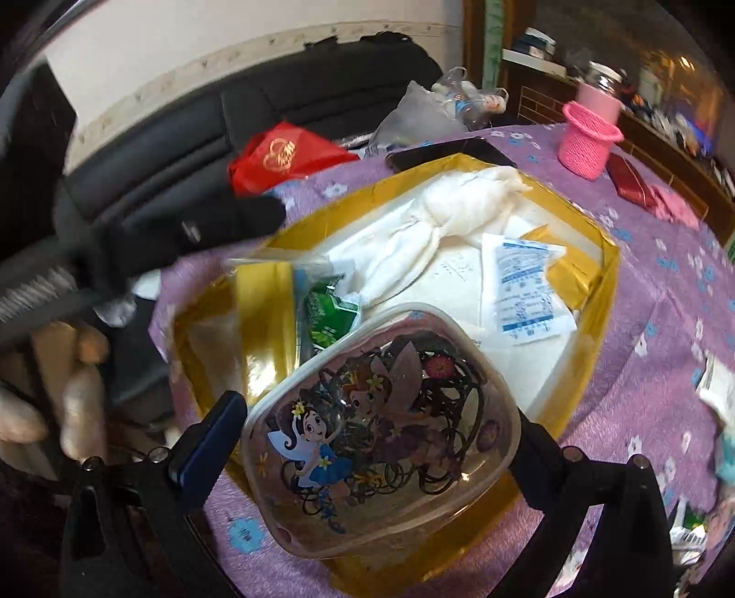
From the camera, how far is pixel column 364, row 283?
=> It's 7.0 inches away.
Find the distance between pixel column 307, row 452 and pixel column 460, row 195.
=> Roughly 6.9 inches.
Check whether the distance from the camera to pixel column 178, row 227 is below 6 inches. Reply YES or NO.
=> YES
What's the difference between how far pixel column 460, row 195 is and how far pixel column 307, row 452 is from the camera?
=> It's 3.2 inches deeper.
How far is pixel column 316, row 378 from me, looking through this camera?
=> Pixel column 316, row 378 sits about 4.0 inches away.
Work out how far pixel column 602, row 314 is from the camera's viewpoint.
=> Roughly 5.4 inches.
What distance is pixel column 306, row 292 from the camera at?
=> Looks like 6.1 inches.
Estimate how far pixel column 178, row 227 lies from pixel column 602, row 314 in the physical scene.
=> I get 8.7 inches.
